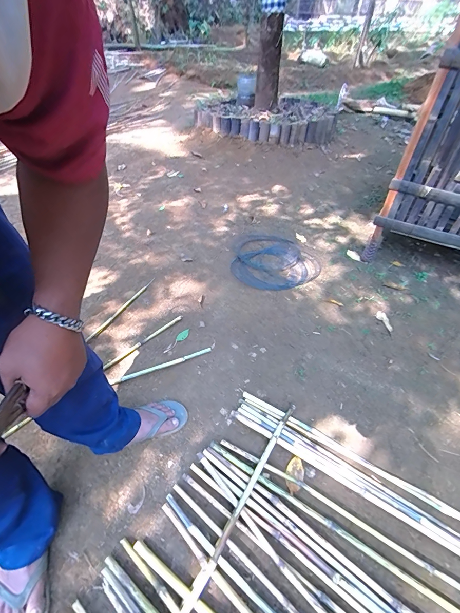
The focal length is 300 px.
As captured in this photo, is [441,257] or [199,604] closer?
[199,604]

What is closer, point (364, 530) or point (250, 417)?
point (364, 530)

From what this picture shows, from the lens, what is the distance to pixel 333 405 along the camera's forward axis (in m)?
0.966

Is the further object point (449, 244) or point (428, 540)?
point (449, 244)

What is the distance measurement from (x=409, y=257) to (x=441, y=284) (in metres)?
0.200

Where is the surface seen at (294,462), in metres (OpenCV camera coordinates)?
(0.181, 0.438, 0.828)

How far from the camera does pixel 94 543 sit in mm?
699

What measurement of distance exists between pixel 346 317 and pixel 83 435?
1026 mm

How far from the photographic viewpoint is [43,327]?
337 millimetres

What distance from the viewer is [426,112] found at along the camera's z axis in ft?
3.646

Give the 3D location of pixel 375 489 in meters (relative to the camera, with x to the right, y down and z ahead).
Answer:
(0.385, 0.486, 0.784)

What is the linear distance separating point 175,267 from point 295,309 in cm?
64.4

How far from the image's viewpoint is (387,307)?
128.1 centimetres

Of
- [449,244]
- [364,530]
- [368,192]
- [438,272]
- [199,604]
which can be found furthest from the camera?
[368,192]

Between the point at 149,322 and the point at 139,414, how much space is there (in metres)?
0.436

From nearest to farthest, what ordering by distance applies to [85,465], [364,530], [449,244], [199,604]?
[199,604]
[364,530]
[85,465]
[449,244]

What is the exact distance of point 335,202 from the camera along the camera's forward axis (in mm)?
2086

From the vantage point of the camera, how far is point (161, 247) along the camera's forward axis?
1638mm

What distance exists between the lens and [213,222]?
1840mm

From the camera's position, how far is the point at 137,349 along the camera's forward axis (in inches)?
43.78

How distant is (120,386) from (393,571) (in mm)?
882

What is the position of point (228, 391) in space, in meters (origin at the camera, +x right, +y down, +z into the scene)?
(-0.004, 0.284, 0.988)

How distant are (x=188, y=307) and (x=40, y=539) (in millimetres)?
844
